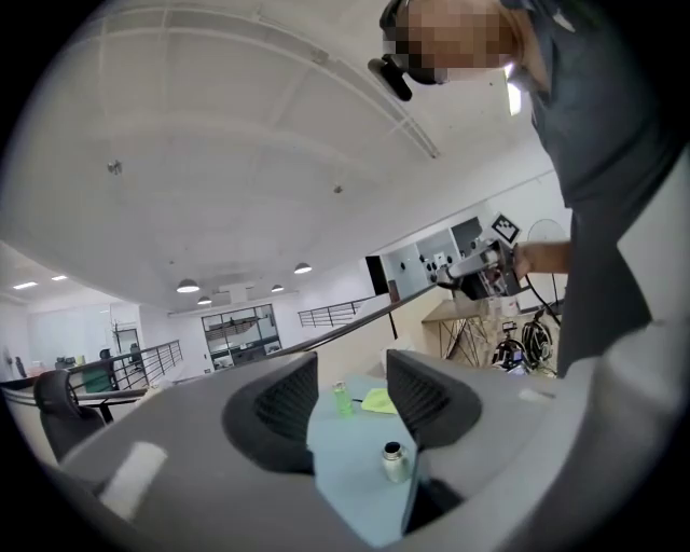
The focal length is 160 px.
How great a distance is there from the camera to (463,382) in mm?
63

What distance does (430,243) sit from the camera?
15.348 ft

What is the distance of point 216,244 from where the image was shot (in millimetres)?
3468

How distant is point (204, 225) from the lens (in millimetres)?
2750

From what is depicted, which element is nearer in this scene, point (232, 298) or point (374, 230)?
point (374, 230)

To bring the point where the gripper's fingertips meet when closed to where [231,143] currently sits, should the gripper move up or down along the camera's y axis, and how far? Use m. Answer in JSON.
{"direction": "up", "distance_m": 1.855}

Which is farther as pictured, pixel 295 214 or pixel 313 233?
pixel 313 233

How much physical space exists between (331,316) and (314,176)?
4364 mm

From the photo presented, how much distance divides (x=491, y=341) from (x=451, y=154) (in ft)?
11.048

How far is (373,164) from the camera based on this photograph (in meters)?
2.819

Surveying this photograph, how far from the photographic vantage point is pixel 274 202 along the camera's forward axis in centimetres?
304.3

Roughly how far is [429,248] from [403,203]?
2.084 m

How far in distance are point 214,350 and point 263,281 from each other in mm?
3338

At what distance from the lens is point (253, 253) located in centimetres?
460.9

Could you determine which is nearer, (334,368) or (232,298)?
(334,368)

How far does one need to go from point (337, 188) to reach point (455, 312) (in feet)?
7.871

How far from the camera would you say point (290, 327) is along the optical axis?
5.741 meters

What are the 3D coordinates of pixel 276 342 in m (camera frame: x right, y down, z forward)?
(-2.681, 2.599, 5.679)

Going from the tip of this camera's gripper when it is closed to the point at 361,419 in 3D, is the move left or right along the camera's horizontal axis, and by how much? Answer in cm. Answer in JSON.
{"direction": "right", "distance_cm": 4.9}

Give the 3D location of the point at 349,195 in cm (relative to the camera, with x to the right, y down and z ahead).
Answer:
(7.6, -185.8, 359.5)

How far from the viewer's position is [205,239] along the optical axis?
314.2cm

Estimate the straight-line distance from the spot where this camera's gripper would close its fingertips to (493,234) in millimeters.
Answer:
356

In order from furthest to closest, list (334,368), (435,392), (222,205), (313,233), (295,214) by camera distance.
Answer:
1. (313,233)
2. (295,214)
3. (222,205)
4. (334,368)
5. (435,392)

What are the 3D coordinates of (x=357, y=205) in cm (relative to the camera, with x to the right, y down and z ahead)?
(28.0, -180.6, 403.2)

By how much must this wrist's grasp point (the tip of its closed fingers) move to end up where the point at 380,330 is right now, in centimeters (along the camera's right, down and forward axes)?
(24.7, 37.5, 108.2)

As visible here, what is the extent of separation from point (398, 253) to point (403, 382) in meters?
5.588

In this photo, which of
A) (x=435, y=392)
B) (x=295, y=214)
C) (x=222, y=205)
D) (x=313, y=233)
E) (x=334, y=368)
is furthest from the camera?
(x=313, y=233)
